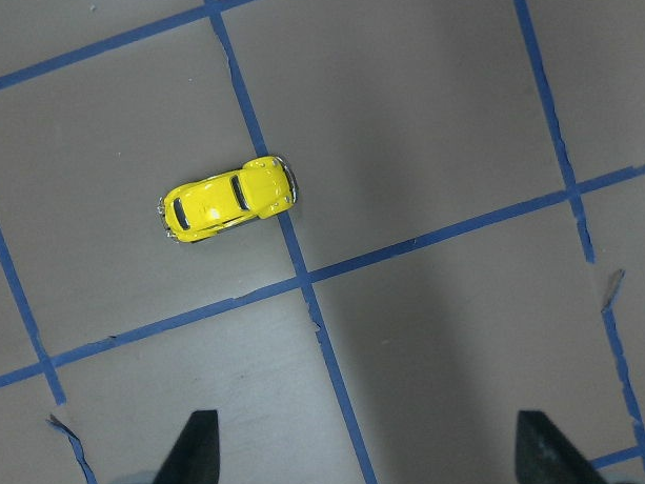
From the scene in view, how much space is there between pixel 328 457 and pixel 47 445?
253 millimetres

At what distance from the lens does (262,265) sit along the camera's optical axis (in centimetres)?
42.4

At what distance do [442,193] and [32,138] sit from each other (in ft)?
1.16

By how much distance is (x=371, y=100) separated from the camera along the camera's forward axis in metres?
0.41

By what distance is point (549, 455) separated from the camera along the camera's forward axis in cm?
12.2

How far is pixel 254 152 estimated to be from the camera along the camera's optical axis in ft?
1.36

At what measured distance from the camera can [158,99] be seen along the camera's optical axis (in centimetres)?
41.3

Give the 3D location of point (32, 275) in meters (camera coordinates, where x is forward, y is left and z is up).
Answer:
(0.426, 0.253, -0.029)

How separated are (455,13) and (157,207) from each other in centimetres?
30.0

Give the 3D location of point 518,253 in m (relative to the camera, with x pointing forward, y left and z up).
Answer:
(0.419, -0.169, -0.010)

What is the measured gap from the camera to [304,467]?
43.7cm

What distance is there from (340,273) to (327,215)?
0.169ft

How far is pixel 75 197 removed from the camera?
420 millimetres

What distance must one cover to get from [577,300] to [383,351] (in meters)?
0.17

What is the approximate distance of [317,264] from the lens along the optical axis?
1.386 ft

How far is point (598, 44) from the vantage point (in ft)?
1.32

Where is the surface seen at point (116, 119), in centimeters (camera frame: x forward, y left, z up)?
(41.4, 17.5, 10.4)

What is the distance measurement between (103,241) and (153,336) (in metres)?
0.09
